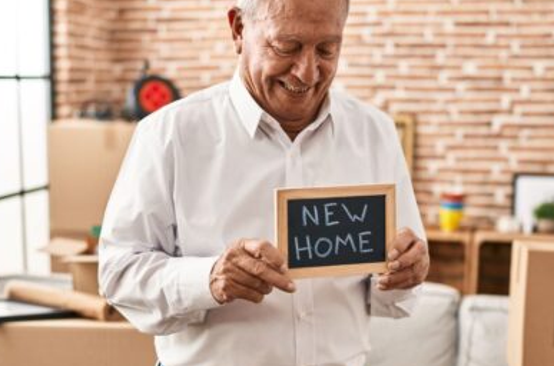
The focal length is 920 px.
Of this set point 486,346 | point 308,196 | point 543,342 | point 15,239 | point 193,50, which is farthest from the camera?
point 193,50

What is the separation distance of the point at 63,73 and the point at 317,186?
11.3 feet

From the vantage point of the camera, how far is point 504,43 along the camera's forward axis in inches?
191

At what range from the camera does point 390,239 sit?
1.44 metres

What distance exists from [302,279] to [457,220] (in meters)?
3.43

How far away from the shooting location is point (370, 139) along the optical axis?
1.59m

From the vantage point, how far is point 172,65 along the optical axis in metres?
5.19

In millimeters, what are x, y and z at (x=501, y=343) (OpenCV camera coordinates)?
(589, 422, 2399)

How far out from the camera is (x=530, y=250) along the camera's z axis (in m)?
1.97

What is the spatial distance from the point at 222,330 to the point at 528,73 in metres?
3.77

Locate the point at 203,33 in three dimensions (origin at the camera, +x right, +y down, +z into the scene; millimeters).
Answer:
(-405, -827, 5126)

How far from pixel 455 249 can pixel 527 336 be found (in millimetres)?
2938

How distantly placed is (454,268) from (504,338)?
98.5 inches

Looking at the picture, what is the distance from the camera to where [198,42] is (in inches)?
202

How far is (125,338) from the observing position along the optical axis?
2.10 meters

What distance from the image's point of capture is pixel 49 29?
4.64 metres

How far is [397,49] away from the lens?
495 centimetres

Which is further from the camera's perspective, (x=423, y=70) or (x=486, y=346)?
(x=423, y=70)

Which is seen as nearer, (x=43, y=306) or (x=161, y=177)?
(x=161, y=177)

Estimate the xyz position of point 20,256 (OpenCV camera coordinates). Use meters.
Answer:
(-1.21, 0.35, 4.30)

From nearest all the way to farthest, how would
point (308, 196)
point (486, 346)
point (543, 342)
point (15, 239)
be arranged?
point (308, 196) < point (543, 342) < point (486, 346) < point (15, 239)

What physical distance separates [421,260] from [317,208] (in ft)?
0.66

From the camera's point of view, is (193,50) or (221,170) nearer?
(221,170)
